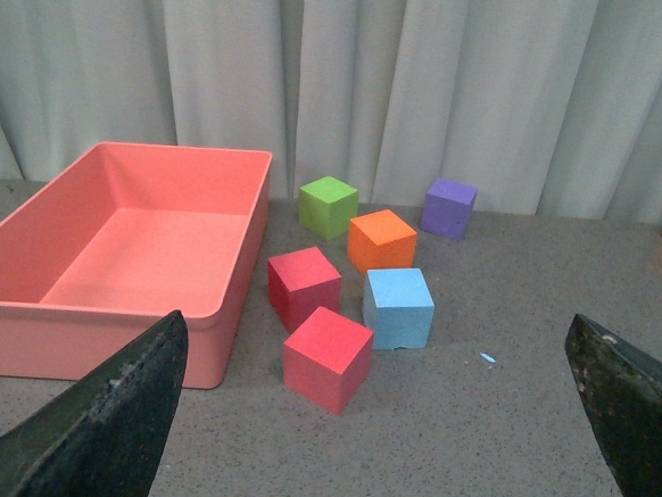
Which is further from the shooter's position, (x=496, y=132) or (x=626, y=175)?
(x=626, y=175)

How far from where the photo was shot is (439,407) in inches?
16.53

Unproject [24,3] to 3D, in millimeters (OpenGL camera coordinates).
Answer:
(-422, 337, -617)

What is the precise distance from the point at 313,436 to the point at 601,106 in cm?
59.1

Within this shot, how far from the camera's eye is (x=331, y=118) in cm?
64.6

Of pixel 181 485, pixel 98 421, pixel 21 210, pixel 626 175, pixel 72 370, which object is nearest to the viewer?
pixel 98 421

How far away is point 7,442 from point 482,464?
387 millimetres

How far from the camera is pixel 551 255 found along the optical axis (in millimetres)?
643

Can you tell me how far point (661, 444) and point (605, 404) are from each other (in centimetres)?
1.2

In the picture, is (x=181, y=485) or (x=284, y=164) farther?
(x=284, y=164)

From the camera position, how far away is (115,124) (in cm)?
66.9

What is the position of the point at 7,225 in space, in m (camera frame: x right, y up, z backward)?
(-0.319, 0.023, -0.444)

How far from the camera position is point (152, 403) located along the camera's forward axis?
0.273 ft

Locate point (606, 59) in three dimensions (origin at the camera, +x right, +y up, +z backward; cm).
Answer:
(37.2, 25.5, -60.5)

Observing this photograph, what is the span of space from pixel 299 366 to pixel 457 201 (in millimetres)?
345

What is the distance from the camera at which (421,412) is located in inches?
16.30

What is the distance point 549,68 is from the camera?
59.1cm

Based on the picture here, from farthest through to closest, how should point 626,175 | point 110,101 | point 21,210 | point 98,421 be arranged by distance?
point 626,175 > point 110,101 > point 21,210 > point 98,421

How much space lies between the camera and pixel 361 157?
705mm

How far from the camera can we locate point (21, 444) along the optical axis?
2.45 inches

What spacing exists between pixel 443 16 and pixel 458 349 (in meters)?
0.406

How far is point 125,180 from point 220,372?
0.373m

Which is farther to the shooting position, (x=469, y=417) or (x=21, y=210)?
(x=21, y=210)
